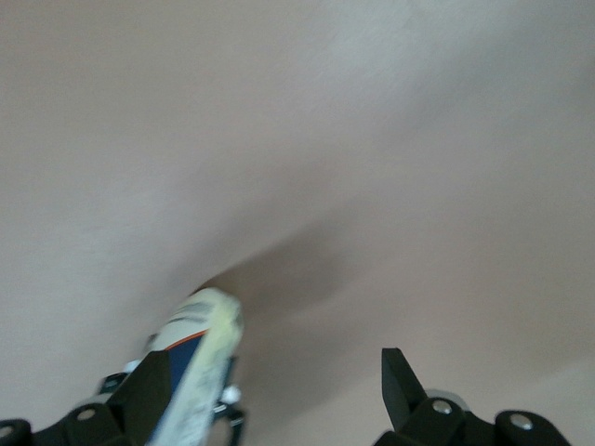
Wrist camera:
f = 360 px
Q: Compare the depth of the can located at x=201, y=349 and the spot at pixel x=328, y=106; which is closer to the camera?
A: The can located at x=201, y=349 is closest.
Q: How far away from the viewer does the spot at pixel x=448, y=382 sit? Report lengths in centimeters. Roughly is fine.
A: 43 cm from the camera.
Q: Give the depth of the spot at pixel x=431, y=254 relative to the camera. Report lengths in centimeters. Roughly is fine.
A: Its depth is about 38 cm.
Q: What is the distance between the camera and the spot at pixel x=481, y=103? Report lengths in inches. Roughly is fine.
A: Estimated at 13 in.
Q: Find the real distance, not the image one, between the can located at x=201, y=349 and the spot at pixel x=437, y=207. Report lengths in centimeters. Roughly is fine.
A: Around 26 cm, point to point.
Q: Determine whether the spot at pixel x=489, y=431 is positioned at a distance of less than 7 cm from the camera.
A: No.
